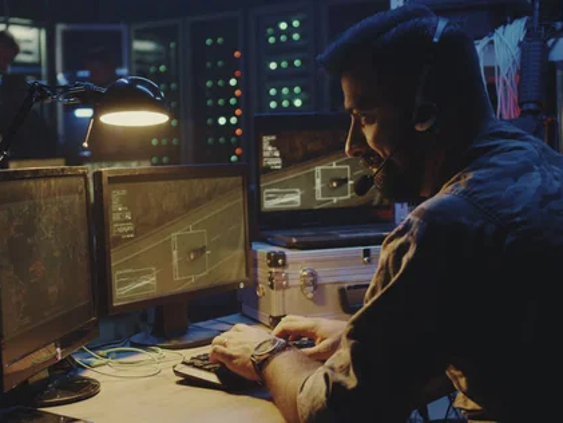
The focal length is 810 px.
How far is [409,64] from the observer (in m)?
1.32

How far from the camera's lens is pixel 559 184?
1.23 metres

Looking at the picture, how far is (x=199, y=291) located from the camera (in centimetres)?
217

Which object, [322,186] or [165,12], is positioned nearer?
[322,186]

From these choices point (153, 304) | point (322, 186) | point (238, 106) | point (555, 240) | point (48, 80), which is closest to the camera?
point (555, 240)

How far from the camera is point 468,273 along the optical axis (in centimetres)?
116

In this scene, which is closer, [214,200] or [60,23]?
[214,200]

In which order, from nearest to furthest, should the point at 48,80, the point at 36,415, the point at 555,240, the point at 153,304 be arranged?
the point at 555,240
the point at 36,415
the point at 153,304
the point at 48,80

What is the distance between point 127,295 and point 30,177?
509 millimetres

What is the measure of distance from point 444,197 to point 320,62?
1.27ft

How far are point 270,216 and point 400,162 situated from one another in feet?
4.24

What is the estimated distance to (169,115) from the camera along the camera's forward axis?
1997 millimetres

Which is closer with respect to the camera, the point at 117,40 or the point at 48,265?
the point at 48,265

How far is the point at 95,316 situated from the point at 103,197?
0.93 ft

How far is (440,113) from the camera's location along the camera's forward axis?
1.32 m

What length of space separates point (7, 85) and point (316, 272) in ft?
13.1

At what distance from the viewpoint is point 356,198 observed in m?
2.72

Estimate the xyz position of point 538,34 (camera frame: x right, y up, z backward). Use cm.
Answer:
(72, 50, -227)

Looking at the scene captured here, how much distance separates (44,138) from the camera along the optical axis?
5.63 metres

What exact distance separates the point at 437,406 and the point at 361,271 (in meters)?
0.71

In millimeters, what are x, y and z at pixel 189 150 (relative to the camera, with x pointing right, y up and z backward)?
(-598, 394, -5230)

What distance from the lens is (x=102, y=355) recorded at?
1983 millimetres

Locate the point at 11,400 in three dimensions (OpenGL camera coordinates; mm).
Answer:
(-531, -372, -1586)
